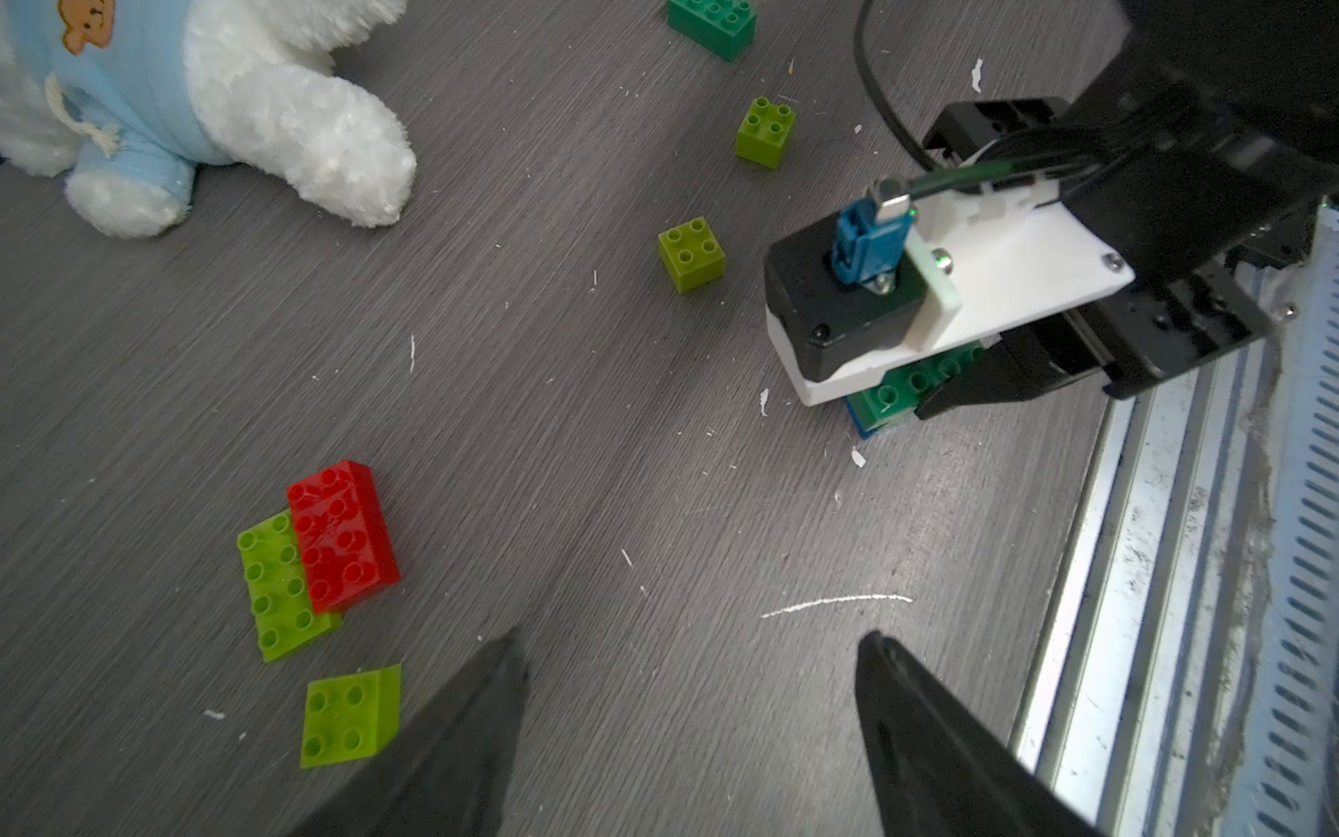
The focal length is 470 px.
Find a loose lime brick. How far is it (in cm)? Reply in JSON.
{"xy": [351, 715], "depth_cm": 20.6}
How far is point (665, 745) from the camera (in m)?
0.22
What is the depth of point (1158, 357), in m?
0.13
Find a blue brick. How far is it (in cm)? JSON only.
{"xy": [867, 425], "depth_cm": 22.7}
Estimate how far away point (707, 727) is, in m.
0.22
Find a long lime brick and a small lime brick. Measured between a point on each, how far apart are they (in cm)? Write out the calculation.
Long lime brick: at (271, 601), depth ≈ 22.5 cm
Small lime brick: at (691, 254), depth ≈ 27.8 cm
Gap in the image plane ≈ 26.7 cm
Depth gap = 27.8 − 22.5 = 5.3 cm
Straight-line distance = √(gap in the image plane² + depth gap²) = √(26.7² + 5.3²) = 27.2 cm
